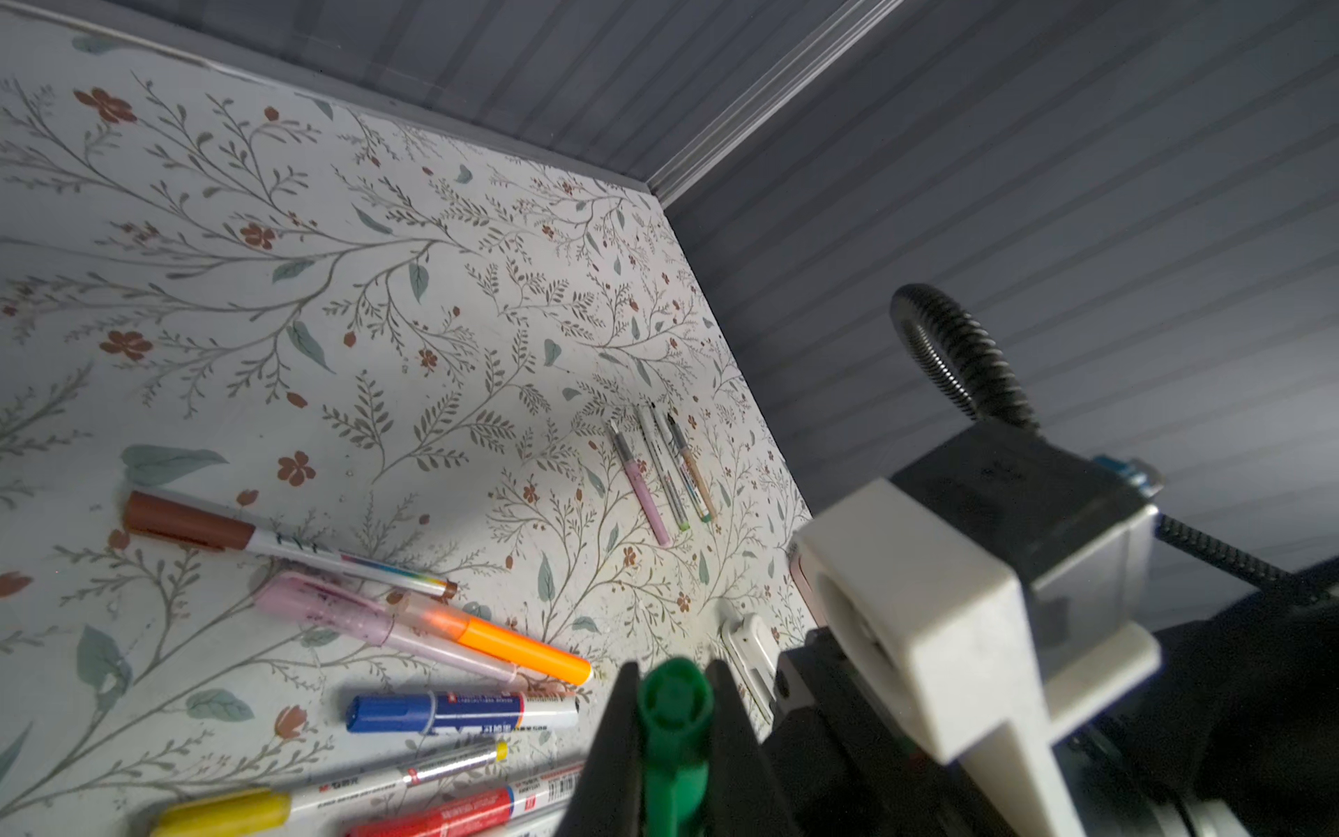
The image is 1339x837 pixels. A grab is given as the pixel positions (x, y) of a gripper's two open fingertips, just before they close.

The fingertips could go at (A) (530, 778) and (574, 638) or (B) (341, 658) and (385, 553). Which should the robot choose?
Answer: B

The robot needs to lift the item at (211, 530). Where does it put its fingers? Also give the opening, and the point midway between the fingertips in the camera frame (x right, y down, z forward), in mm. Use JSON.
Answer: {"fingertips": [[384, 678], [429, 558]], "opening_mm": 60, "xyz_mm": [-142, 99, 255]}

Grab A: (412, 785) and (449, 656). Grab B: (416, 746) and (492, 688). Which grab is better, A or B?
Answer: A

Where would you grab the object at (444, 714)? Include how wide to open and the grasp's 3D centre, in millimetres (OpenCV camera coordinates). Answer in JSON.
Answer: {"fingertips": [[458, 769], [483, 664]], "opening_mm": 47, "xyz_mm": [-110, 153, 259]}

